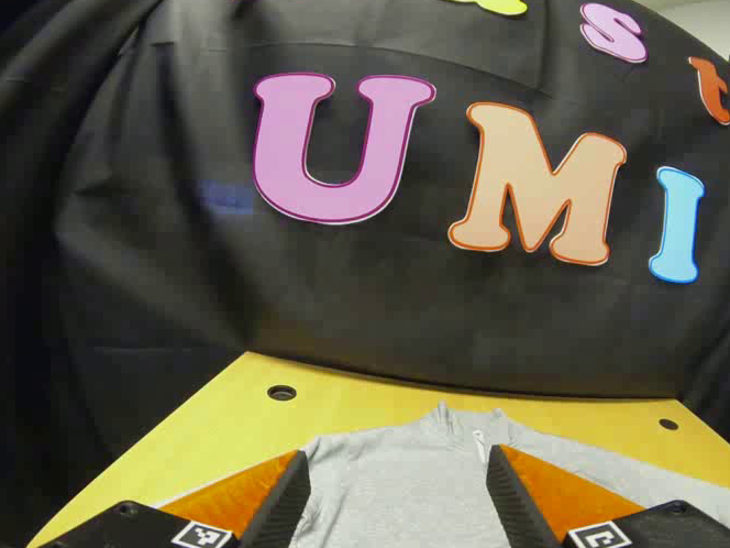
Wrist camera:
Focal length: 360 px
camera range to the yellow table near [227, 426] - 452 mm.
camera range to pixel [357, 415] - 533 mm.
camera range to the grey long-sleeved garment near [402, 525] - 301 mm.
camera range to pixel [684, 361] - 548 mm.
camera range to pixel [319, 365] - 683 mm.
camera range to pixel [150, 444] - 372 mm.
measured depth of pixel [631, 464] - 367 mm.
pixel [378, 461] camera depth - 418 mm.
